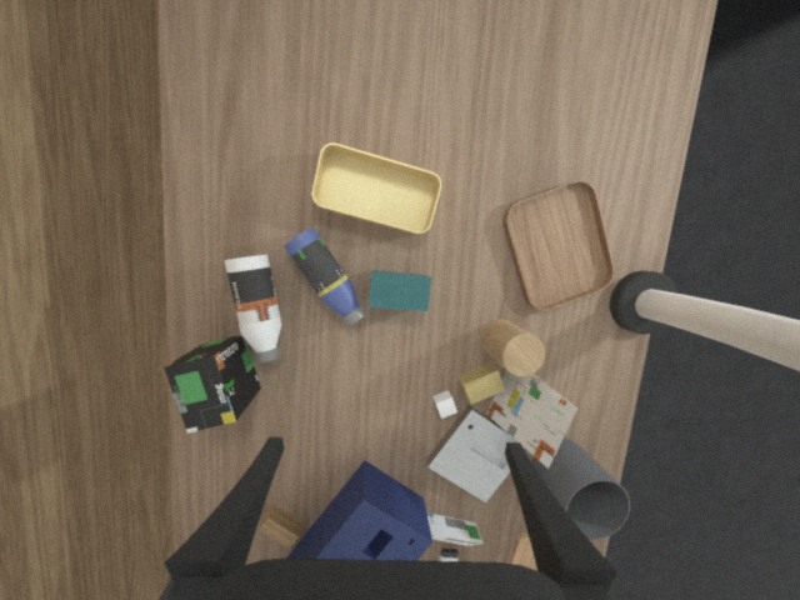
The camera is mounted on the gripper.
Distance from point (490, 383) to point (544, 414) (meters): 0.075
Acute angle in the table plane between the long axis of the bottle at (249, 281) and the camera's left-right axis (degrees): 82
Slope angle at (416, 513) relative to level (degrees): 90
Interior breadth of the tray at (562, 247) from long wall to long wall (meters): 0.123
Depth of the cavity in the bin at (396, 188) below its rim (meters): 0.036
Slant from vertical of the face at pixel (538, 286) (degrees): 90
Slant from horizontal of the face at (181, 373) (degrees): 0
